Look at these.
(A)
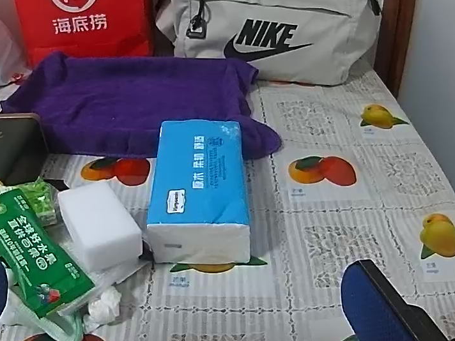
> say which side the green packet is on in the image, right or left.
Left.
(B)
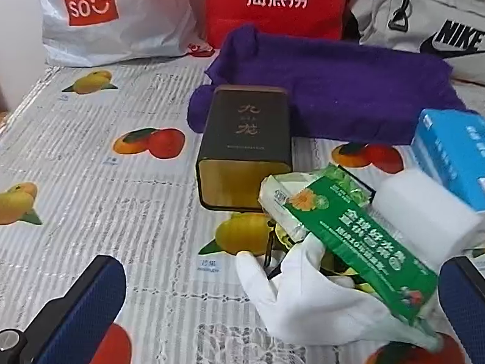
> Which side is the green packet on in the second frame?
Right.
